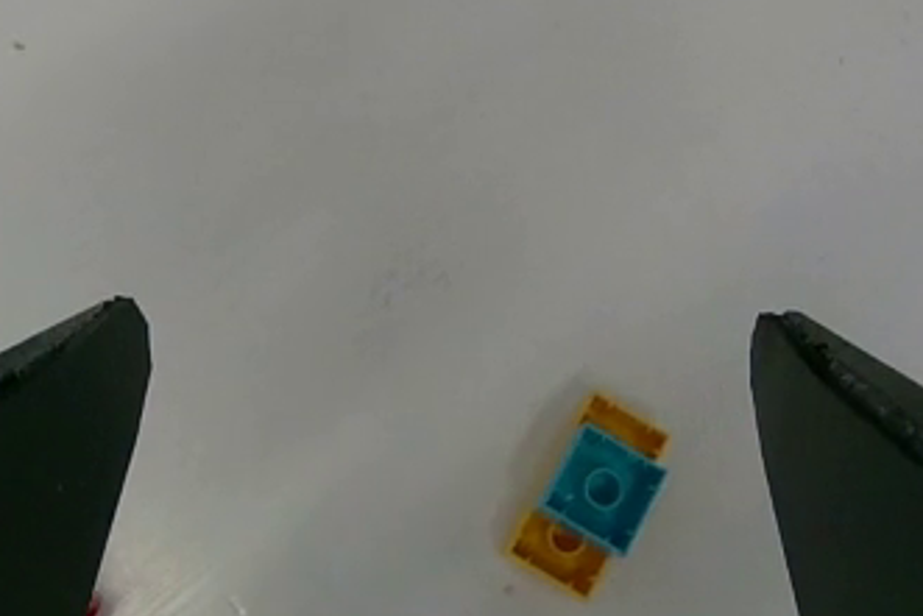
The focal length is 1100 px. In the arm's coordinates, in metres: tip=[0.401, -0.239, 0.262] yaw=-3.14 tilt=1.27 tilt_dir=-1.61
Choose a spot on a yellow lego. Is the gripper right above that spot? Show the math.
Yellow lego: pixel (545, 550)
Where the gripper would land: (367, 513)
Offset right in the picture ≈ 0.059 m
Offset up in the picture ≈ -0.011 m
Picture right, in the arm's axes = (cos(yaw), sin(yaw)) = (cos(-3.14), sin(-3.14)) = (-1.000, -0.002)
Picture up, in the arm's axes = (-sin(yaw), cos(yaw)) = (0.002, -1.000)
Move = offset right × picture right + offset up × picture up = 0.059 × (-1.000, -0.002) + (-0.011) × (0.002, -1.000) = (-0.059, 0.011) m
New position = tip + move = (0.401, -0.239) + (-0.059, 0.011) = (0.342, -0.228) m
Length of the move = √((-0.059)² + 0.011²) = 0.060 m
Lined up (within 0.02 m)? 0.060 ≥ 0.02, so no
